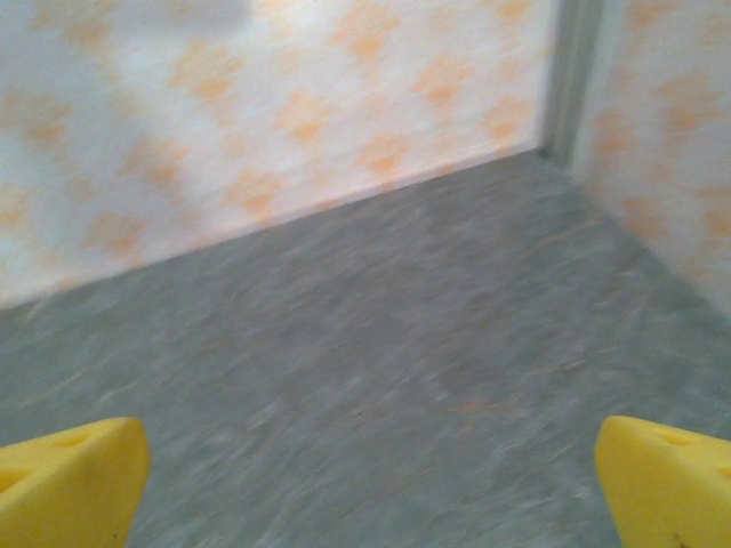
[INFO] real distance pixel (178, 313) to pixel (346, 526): 9.5 inches
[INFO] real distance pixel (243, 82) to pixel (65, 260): 10.2 inches
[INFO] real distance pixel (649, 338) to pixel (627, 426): 11.3 inches
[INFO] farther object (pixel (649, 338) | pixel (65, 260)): Pixel (65, 260)
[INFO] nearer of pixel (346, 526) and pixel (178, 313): Pixel (346, 526)
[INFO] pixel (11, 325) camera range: 16.7 inches
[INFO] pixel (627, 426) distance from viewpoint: 3.3 inches
